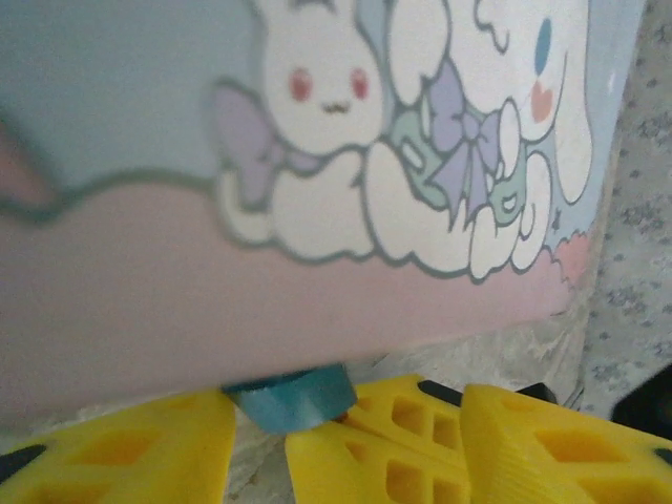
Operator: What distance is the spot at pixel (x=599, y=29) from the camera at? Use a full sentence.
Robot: In this image, the depth of the spot at pixel (x=599, y=29) is roughly 9.5 cm.
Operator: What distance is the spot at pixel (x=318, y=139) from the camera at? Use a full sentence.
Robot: In this image, the depth of the spot at pixel (x=318, y=139) is roughly 5.7 cm.
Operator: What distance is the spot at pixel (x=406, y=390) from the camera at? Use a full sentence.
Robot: In this image, the depth of the spot at pixel (x=406, y=390) is roughly 12.5 cm.
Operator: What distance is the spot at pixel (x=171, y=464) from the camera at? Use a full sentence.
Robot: In this image, the depth of the spot at pixel (x=171, y=464) is roughly 6.3 cm.
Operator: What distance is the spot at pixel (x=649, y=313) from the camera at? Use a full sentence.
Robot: In this image, the depth of the spot at pixel (x=649, y=313) is roughly 55.5 cm.
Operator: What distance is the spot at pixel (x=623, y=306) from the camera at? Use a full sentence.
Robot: In this image, the depth of the spot at pixel (x=623, y=306) is roughly 57.4 cm.
